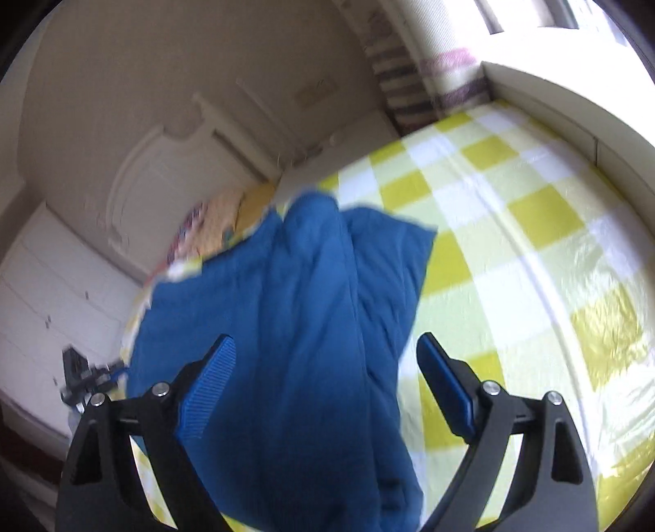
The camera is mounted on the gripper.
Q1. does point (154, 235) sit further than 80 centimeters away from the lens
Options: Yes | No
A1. Yes

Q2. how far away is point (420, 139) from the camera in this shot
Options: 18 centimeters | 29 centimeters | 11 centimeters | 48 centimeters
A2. 29 centimeters

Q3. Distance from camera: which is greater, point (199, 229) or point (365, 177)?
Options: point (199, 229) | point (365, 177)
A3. point (199, 229)

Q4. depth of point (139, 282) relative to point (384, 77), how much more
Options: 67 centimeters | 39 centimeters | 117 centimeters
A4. 117 centimeters

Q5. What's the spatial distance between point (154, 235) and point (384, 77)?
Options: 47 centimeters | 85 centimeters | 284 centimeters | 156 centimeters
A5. 156 centimeters

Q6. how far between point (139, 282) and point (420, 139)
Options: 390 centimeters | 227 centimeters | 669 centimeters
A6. 227 centimeters

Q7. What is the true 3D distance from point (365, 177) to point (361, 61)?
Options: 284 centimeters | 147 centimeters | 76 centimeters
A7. 76 centimeters

